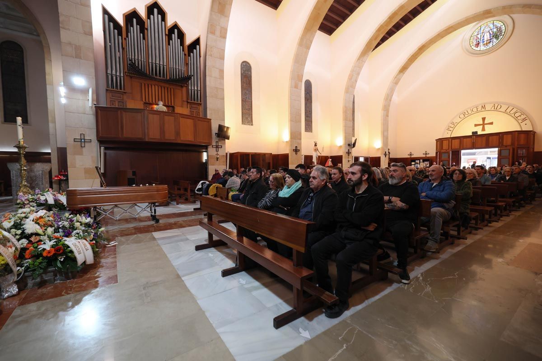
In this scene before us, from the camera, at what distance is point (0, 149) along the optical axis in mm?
10141

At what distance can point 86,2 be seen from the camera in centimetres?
698

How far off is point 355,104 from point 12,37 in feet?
61.8

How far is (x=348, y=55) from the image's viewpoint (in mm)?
14133

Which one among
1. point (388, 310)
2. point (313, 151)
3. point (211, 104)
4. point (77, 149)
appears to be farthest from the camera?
point (313, 151)

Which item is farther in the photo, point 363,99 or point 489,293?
point 363,99

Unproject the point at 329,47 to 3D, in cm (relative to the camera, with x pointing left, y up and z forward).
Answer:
(-382, 879, 1534)

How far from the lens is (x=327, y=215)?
94.2 inches

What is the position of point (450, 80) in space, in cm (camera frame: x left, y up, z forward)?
(-1189, 667, 1547)

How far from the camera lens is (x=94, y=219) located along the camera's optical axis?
468 cm

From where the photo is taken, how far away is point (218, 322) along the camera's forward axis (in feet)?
6.42

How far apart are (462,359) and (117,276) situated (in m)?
3.32

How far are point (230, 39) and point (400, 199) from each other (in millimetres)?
11475

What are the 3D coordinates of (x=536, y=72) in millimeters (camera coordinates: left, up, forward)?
(-14351, 5840, 12578)

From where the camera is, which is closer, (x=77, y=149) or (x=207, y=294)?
(x=207, y=294)

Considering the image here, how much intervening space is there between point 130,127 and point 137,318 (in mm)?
6705

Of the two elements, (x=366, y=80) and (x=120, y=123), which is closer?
(x=120, y=123)

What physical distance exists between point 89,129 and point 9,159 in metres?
6.94

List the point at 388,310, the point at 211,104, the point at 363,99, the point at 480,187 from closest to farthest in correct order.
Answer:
1. the point at 388,310
2. the point at 480,187
3. the point at 211,104
4. the point at 363,99

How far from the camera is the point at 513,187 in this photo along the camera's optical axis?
6.28m

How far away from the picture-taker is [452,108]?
50.4 feet

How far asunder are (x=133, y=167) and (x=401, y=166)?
883 cm

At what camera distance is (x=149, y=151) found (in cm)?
887
